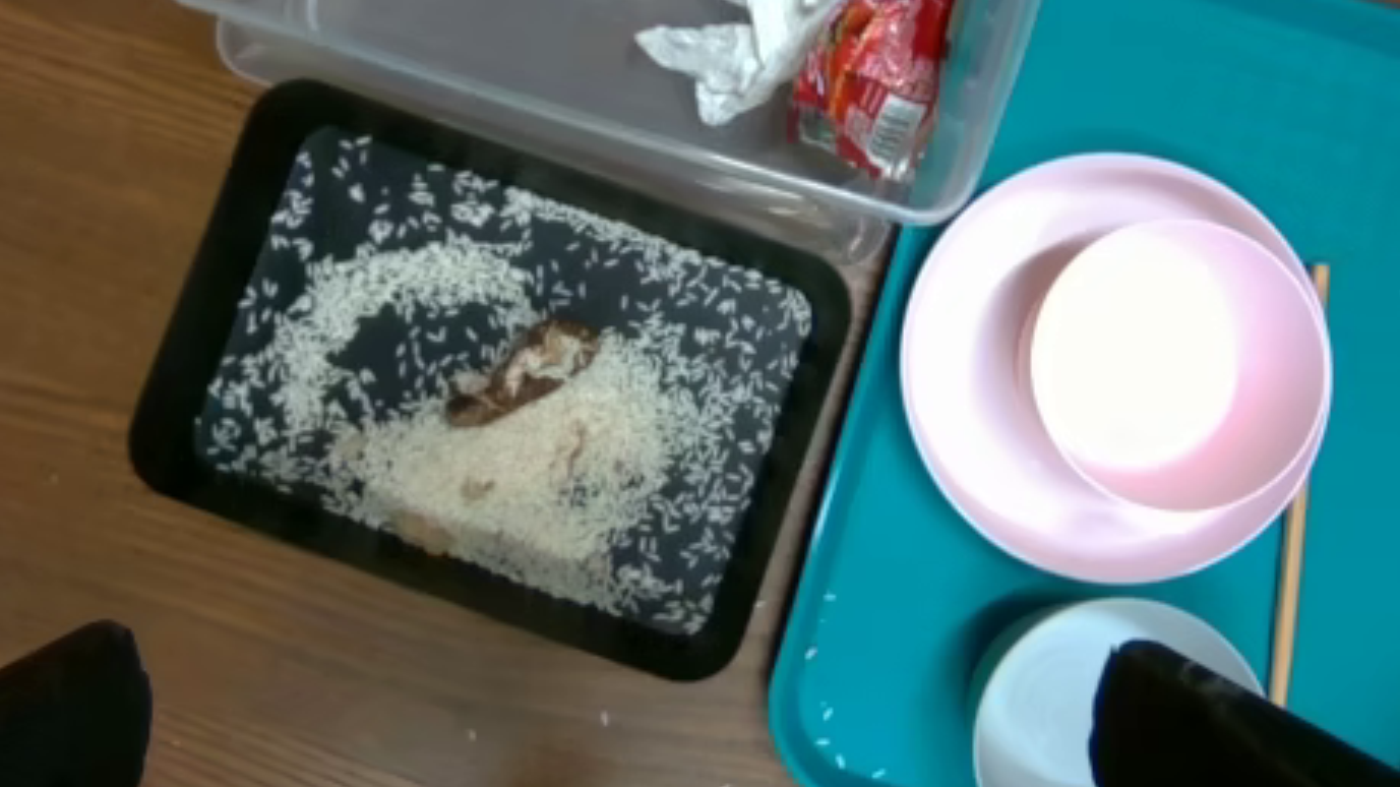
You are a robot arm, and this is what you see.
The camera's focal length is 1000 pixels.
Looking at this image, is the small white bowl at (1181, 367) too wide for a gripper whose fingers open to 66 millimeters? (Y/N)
Y.

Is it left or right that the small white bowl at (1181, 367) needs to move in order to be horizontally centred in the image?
left

